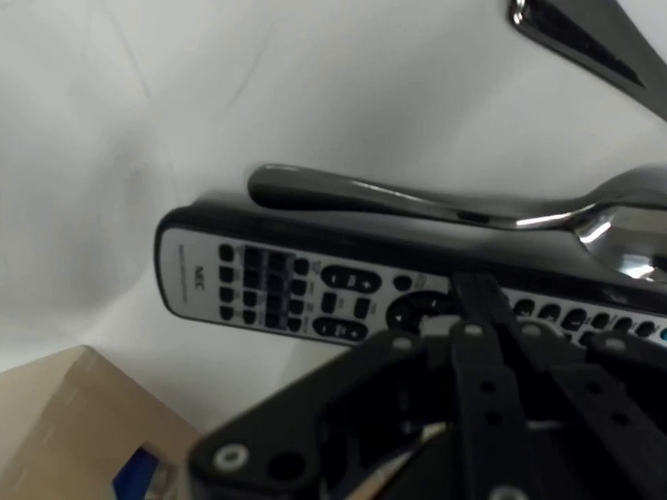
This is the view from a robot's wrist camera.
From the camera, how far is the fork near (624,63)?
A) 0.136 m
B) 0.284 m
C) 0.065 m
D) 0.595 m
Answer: A
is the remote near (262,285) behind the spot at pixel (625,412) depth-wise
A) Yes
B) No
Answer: A
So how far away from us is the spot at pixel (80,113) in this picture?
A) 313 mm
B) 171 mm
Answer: B
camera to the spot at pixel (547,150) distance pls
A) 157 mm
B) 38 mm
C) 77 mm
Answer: A
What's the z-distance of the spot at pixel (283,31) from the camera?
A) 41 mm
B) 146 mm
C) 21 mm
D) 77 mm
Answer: B
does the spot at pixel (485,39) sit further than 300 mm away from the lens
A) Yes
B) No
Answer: B
